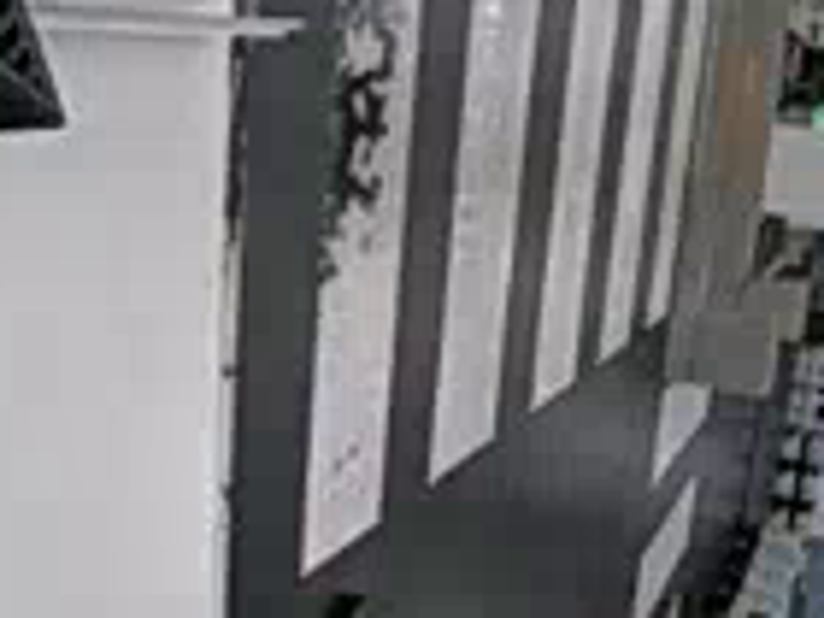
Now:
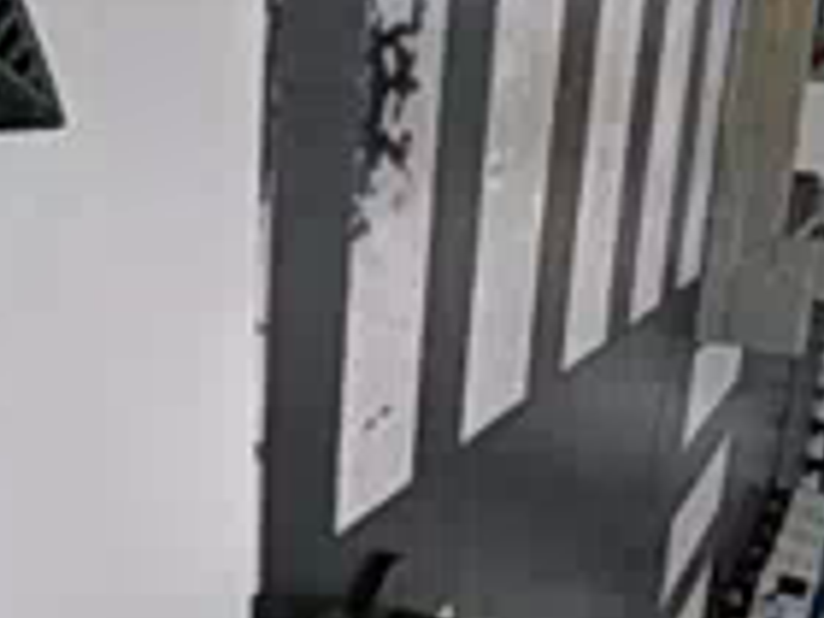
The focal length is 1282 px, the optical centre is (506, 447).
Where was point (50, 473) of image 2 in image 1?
[7, 547]
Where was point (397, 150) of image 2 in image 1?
[366, 193]
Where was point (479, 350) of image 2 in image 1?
[448, 393]
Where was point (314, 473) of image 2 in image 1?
[281, 518]
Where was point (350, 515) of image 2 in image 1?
[316, 557]
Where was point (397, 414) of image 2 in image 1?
[365, 456]
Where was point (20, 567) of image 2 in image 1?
out of view
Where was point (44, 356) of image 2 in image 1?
[2, 431]
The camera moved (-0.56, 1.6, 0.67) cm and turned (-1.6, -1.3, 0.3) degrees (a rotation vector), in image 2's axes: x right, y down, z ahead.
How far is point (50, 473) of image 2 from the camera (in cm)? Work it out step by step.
Match in image 1: (7, 547)
Lens distortion: small
With the camera's turn undone = (7, 547) rotated by (1.6, 1.3, -0.3) degrees = (42, 513)
Disparity in y = 513 - 473 = 40 px
Pixels from centre = 513 - 447 = 66 px
Depth = (focal length * move down - pixels from centre * move ahead) / disparity = (1282 * 1.6 - 66 * 0.67) / 40 = (2051.2 - 44.22) / 40 = 2006.98 / 40 = 50.2 cm
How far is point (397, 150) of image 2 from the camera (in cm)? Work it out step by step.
Match in image 1: (366, 193)
Lens distortion: small
With the camera's turn undone = (366, 193) rotated by (1.6, 1.3, -0.3) degrees = (393, 157)
Disparity in y = 157 - 150 = 7 px, too small to triangulate
Depth by eye ~ 261.4 cm
